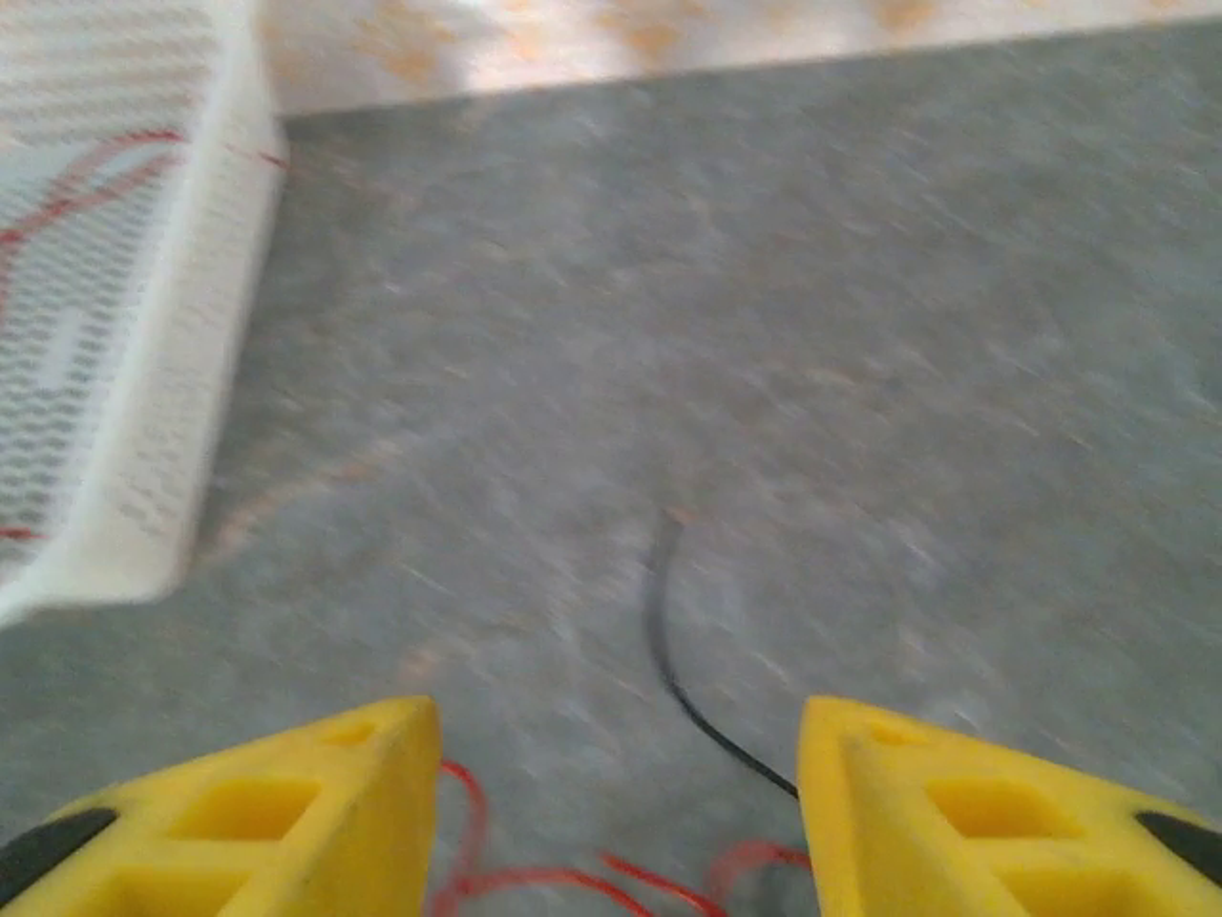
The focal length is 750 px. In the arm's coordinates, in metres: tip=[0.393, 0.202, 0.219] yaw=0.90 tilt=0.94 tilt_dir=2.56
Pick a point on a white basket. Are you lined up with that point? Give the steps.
White basket: pixel (117, 434)
Going straight down, the gripper lands at: (692, 802)
Offset right in the picture ≈ -0.177 m
Offset up in the picture ≈ 0.105 m
Picture right, in the arm's axes = (cos(yaw), sin(yaw)) = (cos(0.90), sin(0.90)) = (0.622, 0.783)
Picture up, in the arm's axes = (-sin(yaw), cos(yaw)) = (-0.783, 0.622)
Move = offset right × picture right + offset up × picture up = -0.177 × (0.622, 0.783) + 0.105 × (-0.783, 0.622) = (-0.192, -0.073) m
Goal = tip + move = (0.393, 0.202) + (-0.192, -0.073) = (0.201, 0.129) m
Distance to move = √((-0.192)² + (-0.073)²) = 0.205 m
Lined up (within 0.02 m)? 0.205 ≥ 0.02, so no
